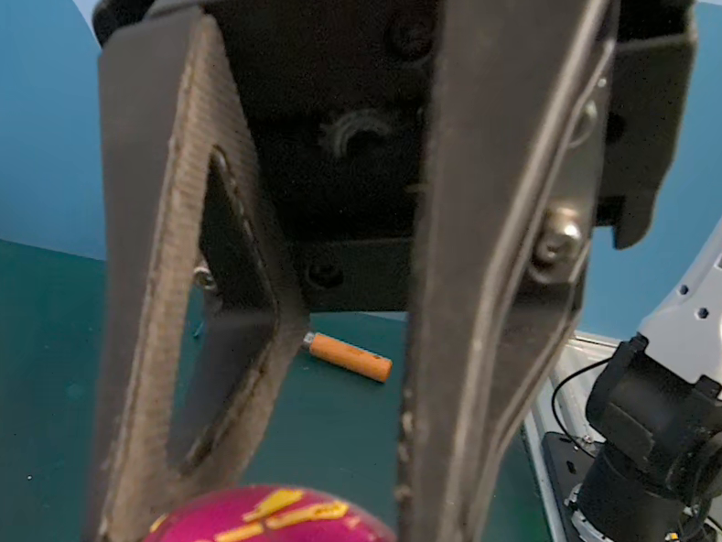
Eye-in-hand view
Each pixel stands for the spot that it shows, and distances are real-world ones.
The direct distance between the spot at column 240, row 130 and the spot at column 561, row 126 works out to 53 mm.
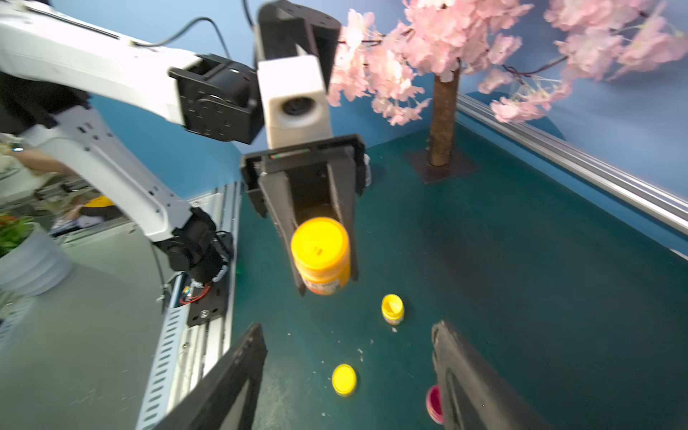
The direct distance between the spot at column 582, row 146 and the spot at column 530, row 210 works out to 164 mm.
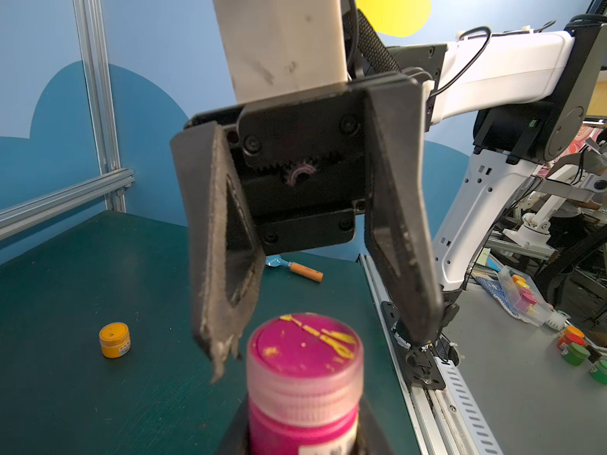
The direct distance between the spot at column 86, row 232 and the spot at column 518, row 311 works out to 1059 mm.
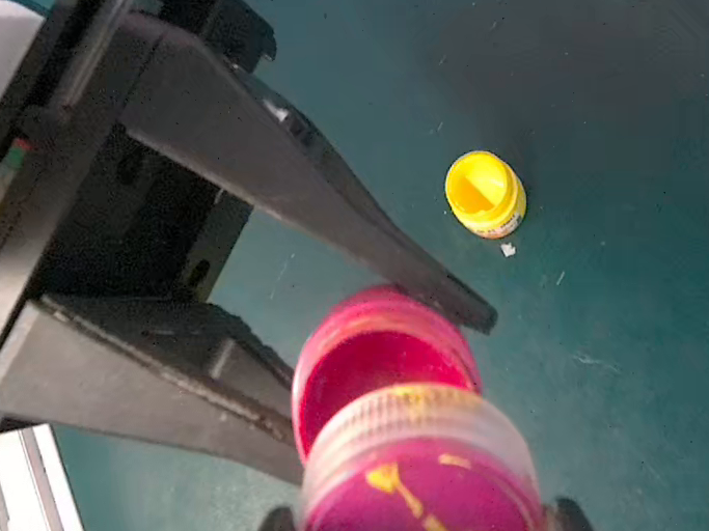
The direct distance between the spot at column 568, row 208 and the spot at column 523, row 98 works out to 62 mm.
